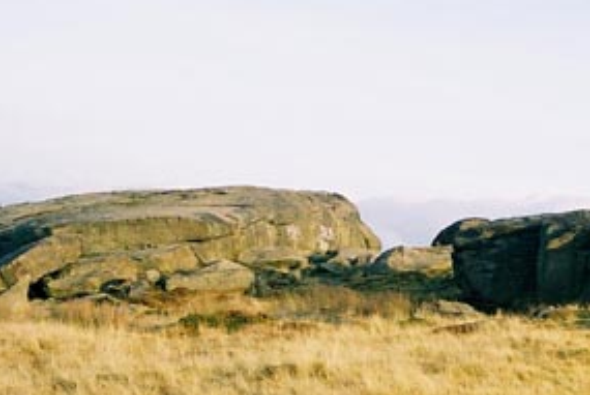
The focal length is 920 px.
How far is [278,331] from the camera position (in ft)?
79.4

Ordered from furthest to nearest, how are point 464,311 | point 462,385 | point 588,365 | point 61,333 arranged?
point 464,311 > point 61,333 > point 588,365 > point 462,385

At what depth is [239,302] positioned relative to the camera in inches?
1298

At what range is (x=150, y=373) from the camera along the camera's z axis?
58.5 ft

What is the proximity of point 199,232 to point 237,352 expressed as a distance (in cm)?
2261

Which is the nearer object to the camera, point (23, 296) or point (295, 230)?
point (23, 296)

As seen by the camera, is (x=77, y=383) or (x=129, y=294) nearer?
(x=77, y=383)

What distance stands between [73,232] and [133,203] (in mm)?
6751

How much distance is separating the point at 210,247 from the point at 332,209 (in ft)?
36.7

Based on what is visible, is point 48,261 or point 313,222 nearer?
point 48,261

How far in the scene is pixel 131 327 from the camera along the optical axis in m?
27.2

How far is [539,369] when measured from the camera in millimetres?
16244

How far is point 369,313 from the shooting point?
101 feet

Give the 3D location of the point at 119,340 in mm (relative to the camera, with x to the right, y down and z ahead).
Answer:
(-4154, 3440, 22853)

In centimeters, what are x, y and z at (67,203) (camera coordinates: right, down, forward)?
(-1152, 34, 4931)

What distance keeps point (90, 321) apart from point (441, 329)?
35.9 feet

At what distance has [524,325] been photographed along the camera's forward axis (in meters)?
23.7

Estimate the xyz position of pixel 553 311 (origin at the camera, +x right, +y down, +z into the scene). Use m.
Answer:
(7.85, 3.48, 27.12)

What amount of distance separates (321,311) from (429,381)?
53.3 feet

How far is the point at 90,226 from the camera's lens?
41457 mm

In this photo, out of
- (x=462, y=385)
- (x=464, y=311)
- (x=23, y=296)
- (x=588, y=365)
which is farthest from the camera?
(x=23, y=296)

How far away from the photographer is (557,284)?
32.2 meters

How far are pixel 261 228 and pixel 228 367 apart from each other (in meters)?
27.5
